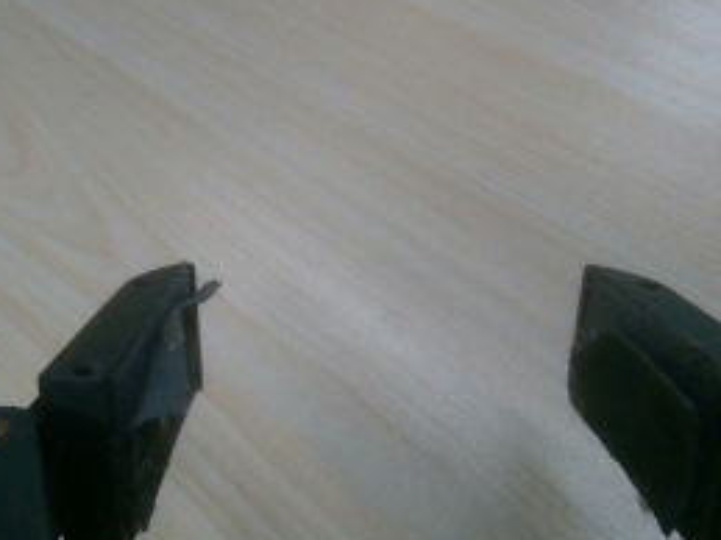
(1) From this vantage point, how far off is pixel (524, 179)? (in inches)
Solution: 6.6in
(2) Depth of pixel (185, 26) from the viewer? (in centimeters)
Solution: 20.7cm
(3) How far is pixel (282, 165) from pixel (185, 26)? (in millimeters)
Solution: 75mm
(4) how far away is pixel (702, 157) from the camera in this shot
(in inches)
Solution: 6.6in
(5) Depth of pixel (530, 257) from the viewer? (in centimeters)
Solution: 15.4cm
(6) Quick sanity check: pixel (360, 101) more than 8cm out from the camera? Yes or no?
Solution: yes
